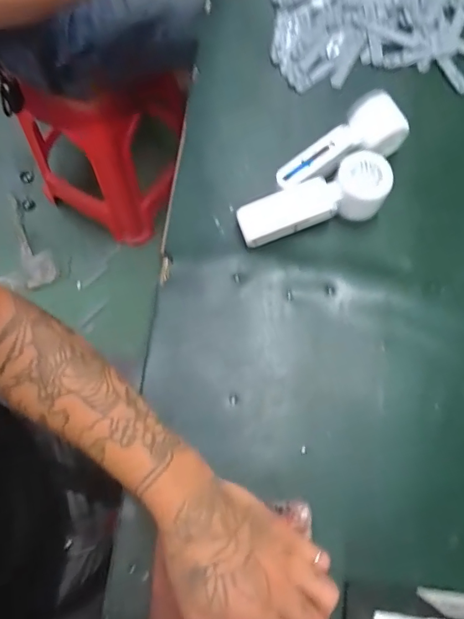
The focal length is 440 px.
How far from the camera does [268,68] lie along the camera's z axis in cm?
57.2

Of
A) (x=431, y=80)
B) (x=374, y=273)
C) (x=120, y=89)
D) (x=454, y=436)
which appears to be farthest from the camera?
(x=120, y=89)

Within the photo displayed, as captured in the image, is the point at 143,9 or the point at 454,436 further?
the point at 143,9

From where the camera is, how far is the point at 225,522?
0.329 m

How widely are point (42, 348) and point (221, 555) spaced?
0.218 meters

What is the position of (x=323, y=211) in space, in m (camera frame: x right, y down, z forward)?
(0.098, -0.106, 0.474)

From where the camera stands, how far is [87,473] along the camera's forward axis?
1.820ft

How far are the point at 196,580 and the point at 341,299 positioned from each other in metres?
0.300

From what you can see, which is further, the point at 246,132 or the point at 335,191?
the point at 246,132

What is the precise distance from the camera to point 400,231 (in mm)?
501

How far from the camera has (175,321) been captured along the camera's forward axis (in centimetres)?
46.6

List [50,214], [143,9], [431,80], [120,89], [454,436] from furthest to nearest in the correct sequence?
[50,214] → [120,89] → [143,9] → [431,80] → [454,436]

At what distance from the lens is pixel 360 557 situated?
398 mm

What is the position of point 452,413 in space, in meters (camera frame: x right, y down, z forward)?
(0.222, 0.105, 0.446)

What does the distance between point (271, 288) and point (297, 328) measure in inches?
2.05

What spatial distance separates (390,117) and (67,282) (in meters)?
1.038

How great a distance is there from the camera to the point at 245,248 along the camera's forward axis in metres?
0.486

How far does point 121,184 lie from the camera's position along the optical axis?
1.162 m

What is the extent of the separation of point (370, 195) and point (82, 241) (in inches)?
41.01

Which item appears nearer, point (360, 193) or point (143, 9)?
point (360, 193)

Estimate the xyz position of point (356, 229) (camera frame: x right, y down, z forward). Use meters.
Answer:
(0.142, -0.091, 0.501)

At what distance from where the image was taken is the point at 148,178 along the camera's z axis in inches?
45.50

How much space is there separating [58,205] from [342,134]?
41.77 inches
